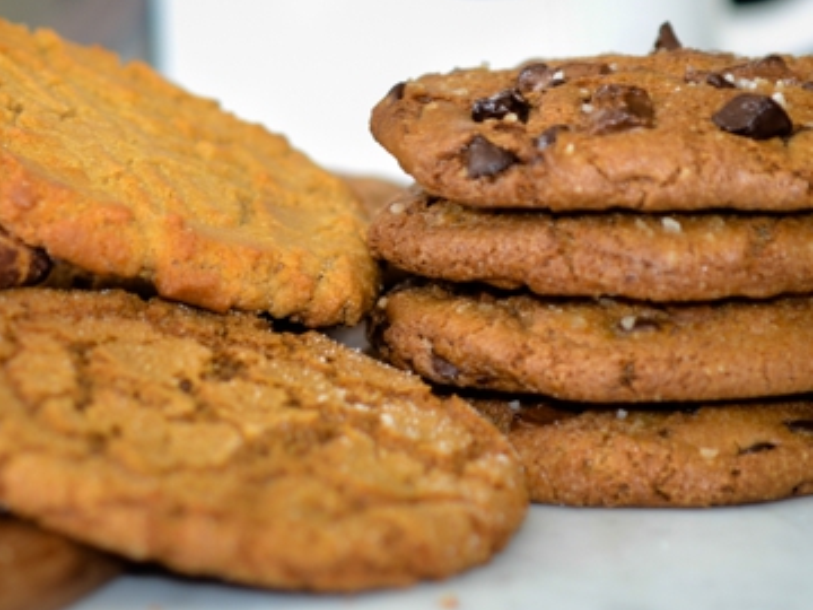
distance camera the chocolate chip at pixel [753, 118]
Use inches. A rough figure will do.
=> 10
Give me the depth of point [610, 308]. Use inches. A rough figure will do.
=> 10
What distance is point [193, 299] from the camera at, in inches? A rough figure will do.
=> 10
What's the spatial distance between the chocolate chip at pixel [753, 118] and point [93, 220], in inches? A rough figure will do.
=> 4
